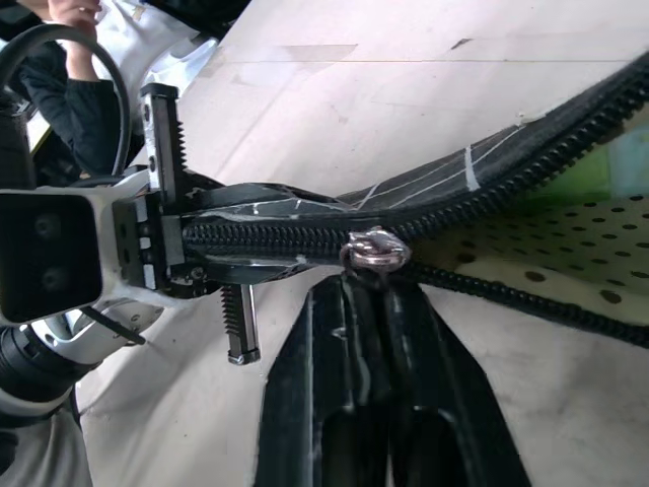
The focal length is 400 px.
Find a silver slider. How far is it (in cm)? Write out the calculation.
Position in the image: (374, 249)
Edges: (345, 244), (409, 255)
Span in pixels = √((409 - 345)² + (255 - 244)²) = 65 px
Real span ≈ 1.3 cm
Distance from the camera = focal length · real span / span in pixels = 400 · 1.3 / 65 = 8.0 cm
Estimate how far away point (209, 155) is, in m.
0.42
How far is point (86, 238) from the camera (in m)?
0.14
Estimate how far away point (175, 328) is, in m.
0.31
